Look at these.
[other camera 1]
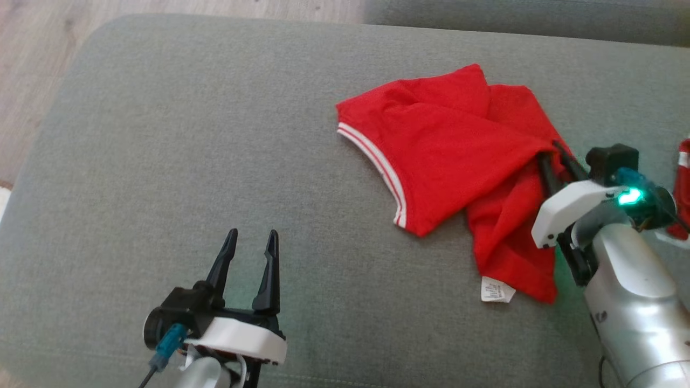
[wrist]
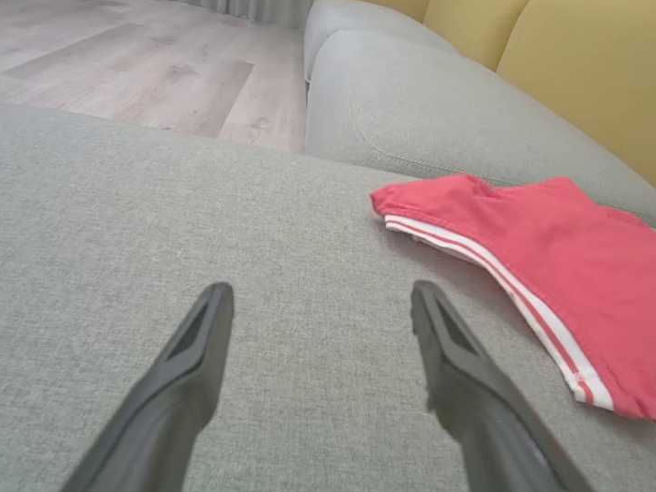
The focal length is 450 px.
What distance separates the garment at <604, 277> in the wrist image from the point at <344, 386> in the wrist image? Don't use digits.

One hundred eighty-two millimetres

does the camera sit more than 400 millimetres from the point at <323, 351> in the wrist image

No

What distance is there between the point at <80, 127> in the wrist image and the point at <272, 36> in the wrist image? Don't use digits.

Two thousand nine hundred millimetres

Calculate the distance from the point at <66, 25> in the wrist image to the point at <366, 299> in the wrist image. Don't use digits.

Two thousand four hundred forty-five millimetres

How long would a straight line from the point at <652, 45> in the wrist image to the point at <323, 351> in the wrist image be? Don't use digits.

One thousand forty-two millimetres

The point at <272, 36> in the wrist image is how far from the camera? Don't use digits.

Two thousand nine hundred sixty-six millimetres

